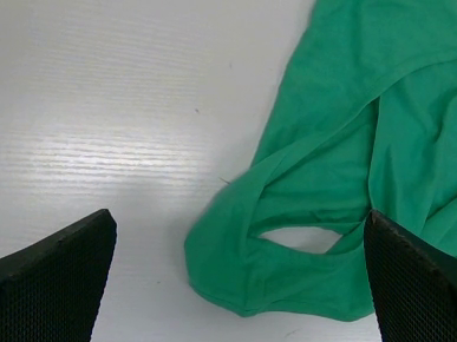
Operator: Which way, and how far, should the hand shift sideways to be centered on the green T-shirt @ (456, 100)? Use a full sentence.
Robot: The arm's lateral step to align the jaws with the green T-shirt @ (456, 100) is 17.3 centimeters right.
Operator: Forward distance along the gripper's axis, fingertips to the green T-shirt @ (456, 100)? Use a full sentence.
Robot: Looking down the gripper's axis, the fingertips are behind the green T-shirt @ (456, 100) by 20.8 centimeters.
